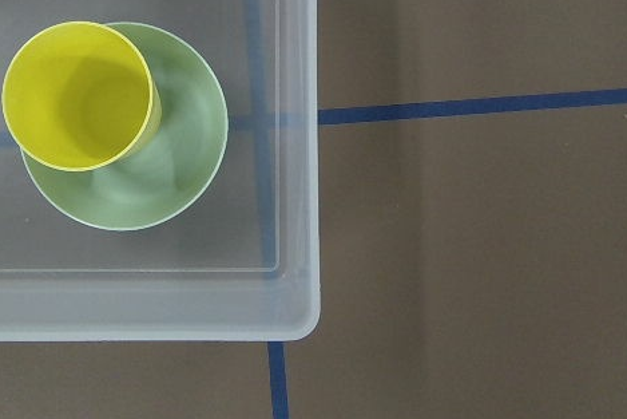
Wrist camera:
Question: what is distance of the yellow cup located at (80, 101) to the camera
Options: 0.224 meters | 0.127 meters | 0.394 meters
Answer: 0.394 meters

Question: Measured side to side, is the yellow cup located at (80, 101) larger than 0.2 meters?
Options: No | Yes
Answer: No

